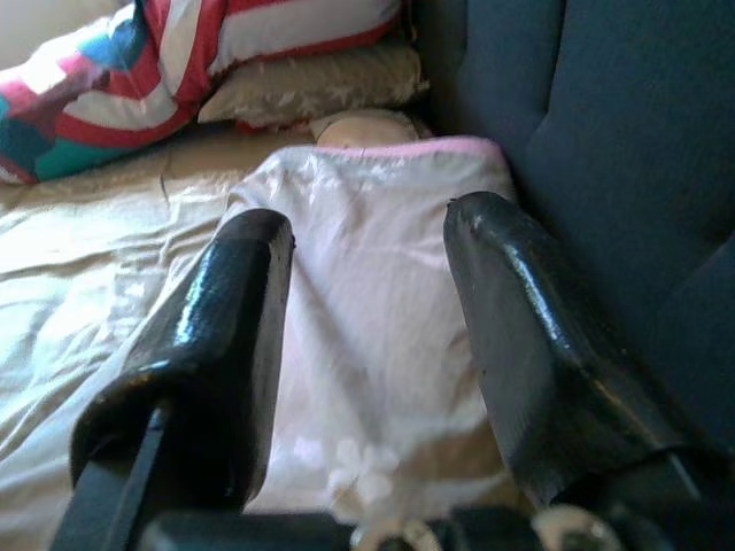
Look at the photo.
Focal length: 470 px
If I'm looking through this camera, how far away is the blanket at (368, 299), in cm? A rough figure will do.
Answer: 40 cm
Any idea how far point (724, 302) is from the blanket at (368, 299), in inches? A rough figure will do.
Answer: 10 in
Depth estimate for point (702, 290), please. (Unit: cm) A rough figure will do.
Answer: 34 cm
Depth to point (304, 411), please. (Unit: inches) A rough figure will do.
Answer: 12 in
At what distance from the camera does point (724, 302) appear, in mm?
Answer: 327 mm
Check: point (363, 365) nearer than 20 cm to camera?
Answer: No
